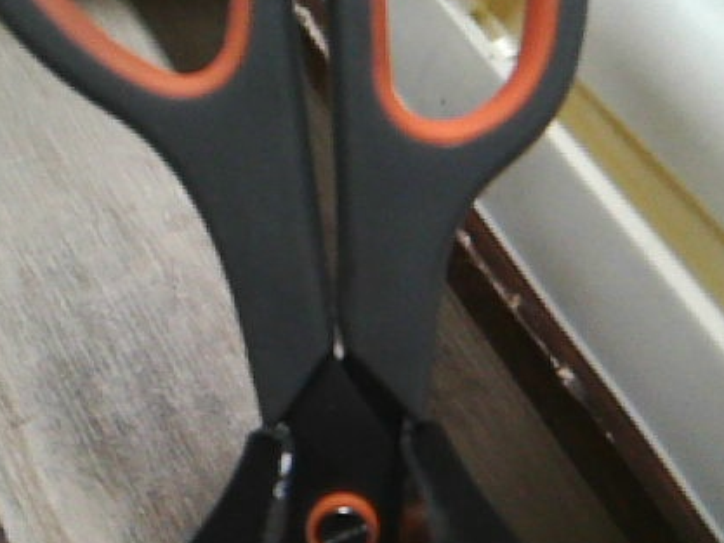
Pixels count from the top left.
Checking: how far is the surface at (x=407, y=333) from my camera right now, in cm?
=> Around 11 cm.
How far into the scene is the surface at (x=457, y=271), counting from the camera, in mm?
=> Around 195 mm.
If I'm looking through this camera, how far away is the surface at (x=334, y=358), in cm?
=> Roughly 11 cm.
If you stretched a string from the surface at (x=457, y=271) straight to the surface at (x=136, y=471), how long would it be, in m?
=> Straight line: 0.10 m.
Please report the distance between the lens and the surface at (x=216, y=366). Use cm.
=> The camera is 24 cm from the surface at (x=216, y=366).
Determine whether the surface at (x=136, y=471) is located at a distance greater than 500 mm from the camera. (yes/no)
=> No
